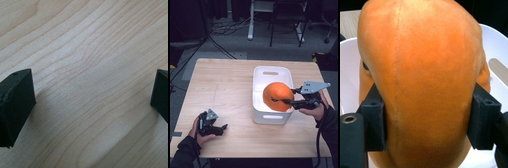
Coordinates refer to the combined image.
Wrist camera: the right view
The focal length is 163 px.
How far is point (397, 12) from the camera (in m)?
0.069
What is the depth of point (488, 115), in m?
0.072
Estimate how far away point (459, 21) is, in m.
0.070
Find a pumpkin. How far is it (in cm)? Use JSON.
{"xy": [420, 73], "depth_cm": 6.8}
